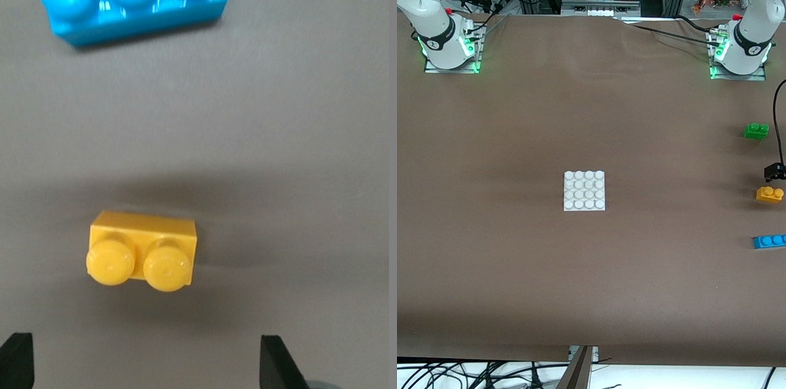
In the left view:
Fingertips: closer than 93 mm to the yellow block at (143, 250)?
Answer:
Yep
